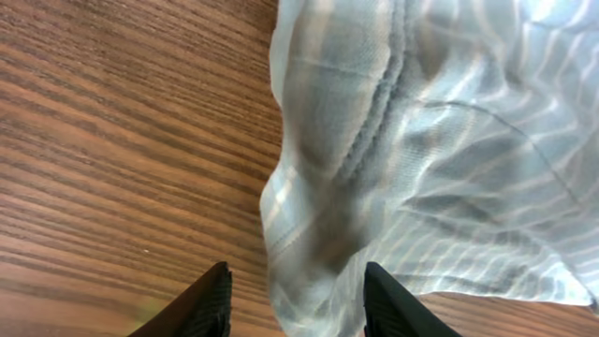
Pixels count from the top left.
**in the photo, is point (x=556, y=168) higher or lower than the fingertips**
higher

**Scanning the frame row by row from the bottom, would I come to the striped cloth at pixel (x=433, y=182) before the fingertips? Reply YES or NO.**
NO

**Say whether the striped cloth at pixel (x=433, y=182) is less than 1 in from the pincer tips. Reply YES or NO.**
NO

